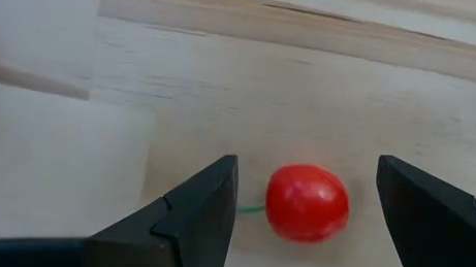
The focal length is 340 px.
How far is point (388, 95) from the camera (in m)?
0.112
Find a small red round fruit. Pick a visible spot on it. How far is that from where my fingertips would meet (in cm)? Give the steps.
Where the fingertips would meet: at (315, 172), depth ≈ 11.0 cm
Small red round fruit: at (307, 203), depth ≈ 10.2 cm
Forward = object depth - fingertip depth = 10.2 - 11.0 = -0.8 cm
Right of the fingertips ≈ -0.3 cm
Down from the fingertips ≈ 0.8 cm
Total distance = √(forward² + right² + down²) = √((-0.8)² + (-0.3)² + 0.8²) = 1.2 cm
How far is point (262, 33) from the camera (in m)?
0.108
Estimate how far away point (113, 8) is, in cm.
10.5
